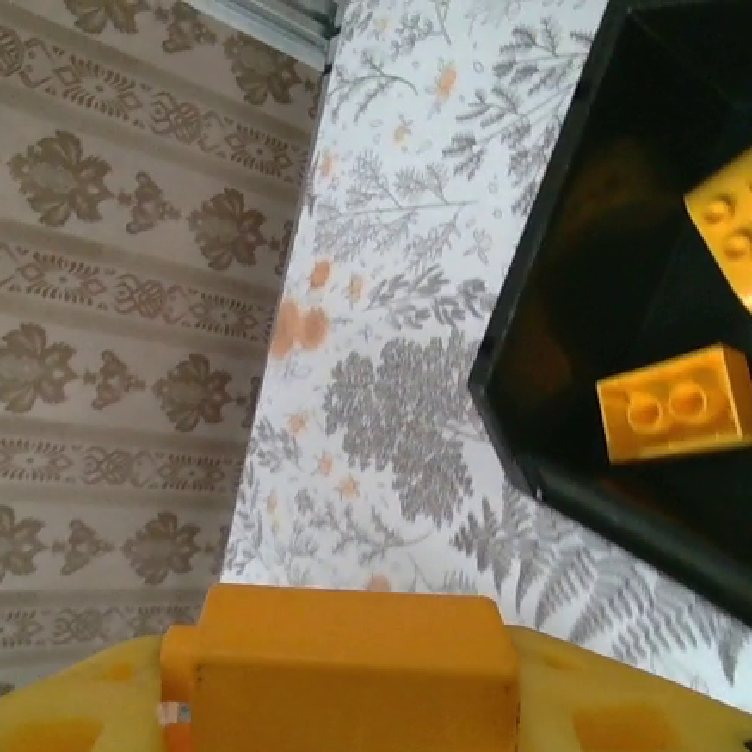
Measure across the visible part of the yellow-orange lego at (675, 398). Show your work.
True span ~ 3.4 cm
Opposite edges: (668, 360), (687, 453)
Span in pixels = sqrt((687 - 668)**2 + (453 - 360)**2) = 95 px
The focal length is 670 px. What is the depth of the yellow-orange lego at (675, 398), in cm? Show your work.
Distance = focal length * true span / span in pixels = 670 * 3.4 / 95 = 24.0 cm
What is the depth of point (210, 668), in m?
0.075
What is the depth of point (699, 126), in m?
0.248
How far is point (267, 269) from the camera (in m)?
0.597
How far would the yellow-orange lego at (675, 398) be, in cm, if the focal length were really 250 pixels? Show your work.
Distance = focal length * true span / span in pixels = 250 * 3.4 / 95 = 8.9 cm
